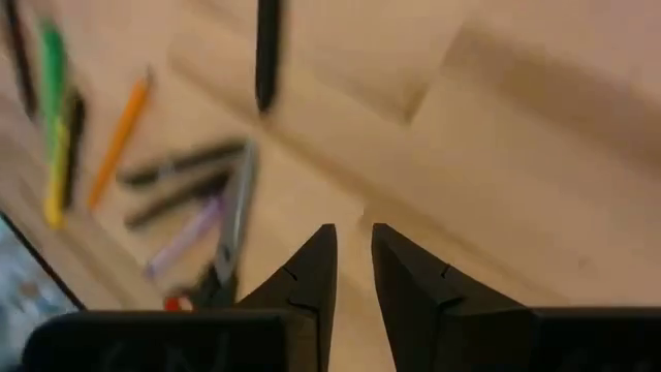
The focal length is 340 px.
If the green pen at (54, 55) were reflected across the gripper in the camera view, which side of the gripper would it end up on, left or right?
Right

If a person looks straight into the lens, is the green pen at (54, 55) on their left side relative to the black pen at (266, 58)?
No

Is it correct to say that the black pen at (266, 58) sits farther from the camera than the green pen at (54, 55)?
No

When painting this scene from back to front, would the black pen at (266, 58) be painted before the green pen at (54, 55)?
No

